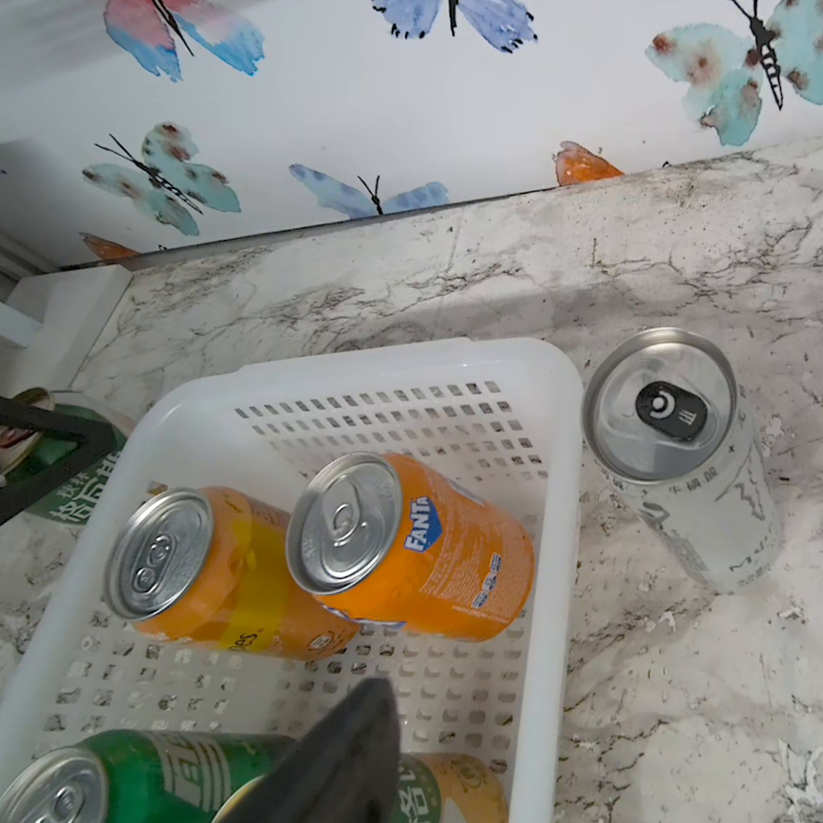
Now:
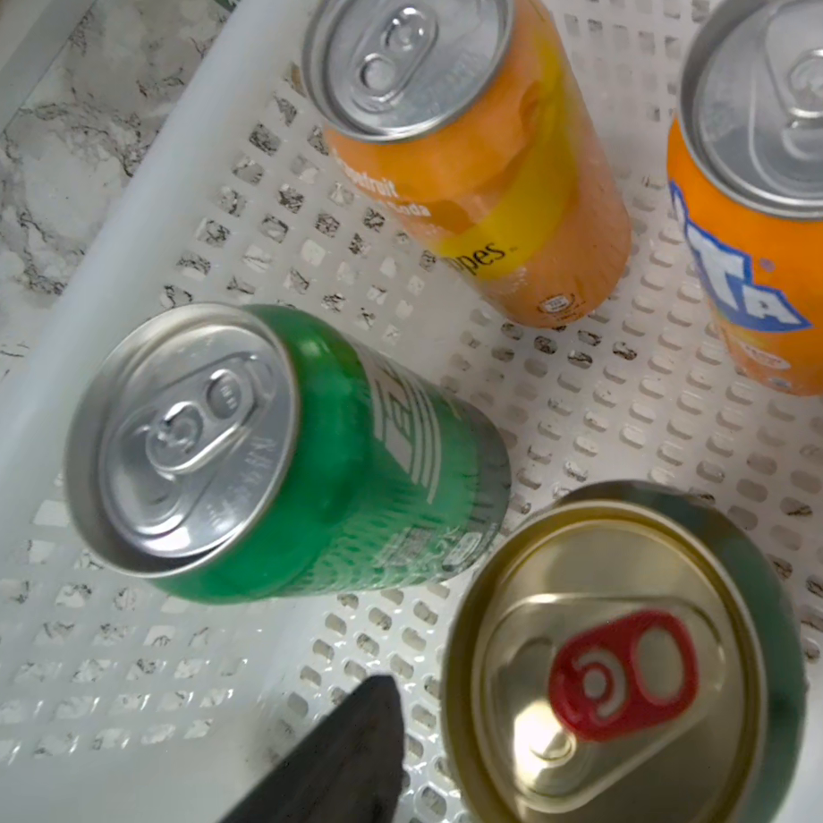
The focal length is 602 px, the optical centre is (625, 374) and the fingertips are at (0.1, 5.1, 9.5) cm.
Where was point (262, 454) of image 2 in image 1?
out of view
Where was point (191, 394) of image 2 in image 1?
[46, 810]
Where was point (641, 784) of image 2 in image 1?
out of view
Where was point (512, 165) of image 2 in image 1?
[231, 595]
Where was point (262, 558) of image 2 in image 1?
out of view
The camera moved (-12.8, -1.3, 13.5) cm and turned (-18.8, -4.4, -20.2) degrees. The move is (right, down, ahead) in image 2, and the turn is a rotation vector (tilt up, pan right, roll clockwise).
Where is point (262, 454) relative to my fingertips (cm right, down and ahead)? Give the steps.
Same point in image 1: out of view, so can't triangulate
Depth ≈ 12.2 cm
Right of the camera = (x - centre x) * depth / focal length = (262 - 625) * 12.2 / 602 = -7.4 cm
Down from the camera = (y - centre y) * depth / focal length = (454 - 374) * 12.2 / 602 = 1.6 cm
From the fingertips = (right, down, depth) - fingertips = (-7.4, 1.6, 12.2) - (0.1, 5.1, 9.5) = (-7.5, -3.5, 2.7) cm
If I closed now, would that point be between the fingertips? no
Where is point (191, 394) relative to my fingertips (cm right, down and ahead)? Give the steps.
Same point in image 1: (46, 810)
Lens distortion: small
Without the rotation = (46, 810) rotated by (18.8, 4.4, 20.2) degrees = (120, 375)
Shift in x = 120 - 191 = -71 px
Pixels from centre = 120 - 625 = -505 px
Depth = (focal length * move right - pixels from centre * move ahead) / shift = (602 * (-12.8) - (-505) * 13.5) / (-71) = (-7705.6 - (-6817.5)) / (-71) = -888.1 / (-71) = 12.5 cm
Right of the camera = (x - centre x) * depth / focal length = (191 - 625) * 12.5 / 602 = -9.0 cm
Down from the camera = (y - centre y) * depth / focal length = (394 - 374) * 12.5 / 602 = 0.4 cm
From the fingertips = (right, down, depth) - fingertips = (-9.0, 0.4, 12.5) - (0.1, 5.1, 9.5) = (-9.1, -4.7, 3.0) cm
If I closed now, would that point be between the fingertips? no
